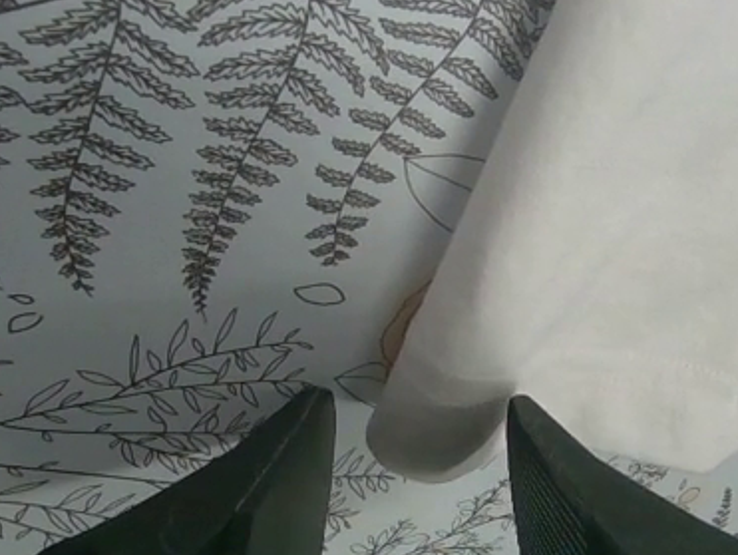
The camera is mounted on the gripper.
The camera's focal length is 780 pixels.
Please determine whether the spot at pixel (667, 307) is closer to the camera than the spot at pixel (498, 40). No
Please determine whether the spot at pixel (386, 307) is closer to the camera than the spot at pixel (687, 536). No
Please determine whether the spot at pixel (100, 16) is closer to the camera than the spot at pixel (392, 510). Yes
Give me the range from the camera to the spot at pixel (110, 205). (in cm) 11.4
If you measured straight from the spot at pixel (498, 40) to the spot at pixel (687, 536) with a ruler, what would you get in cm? 7.6
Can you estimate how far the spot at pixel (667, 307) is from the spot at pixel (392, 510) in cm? 7.7
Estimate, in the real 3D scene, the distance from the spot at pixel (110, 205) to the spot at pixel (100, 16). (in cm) 2.7
